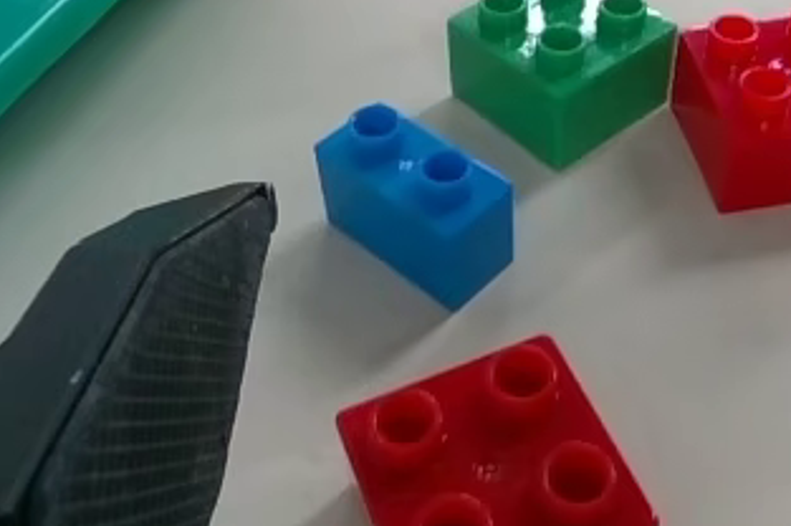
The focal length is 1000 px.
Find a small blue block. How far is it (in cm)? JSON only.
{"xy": [415, 206], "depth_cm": 16.4}
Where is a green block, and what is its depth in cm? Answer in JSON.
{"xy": [562, 61], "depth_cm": 18.6}
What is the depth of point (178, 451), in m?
0.076
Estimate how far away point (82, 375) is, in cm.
6.4
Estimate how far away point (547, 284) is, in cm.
17.5
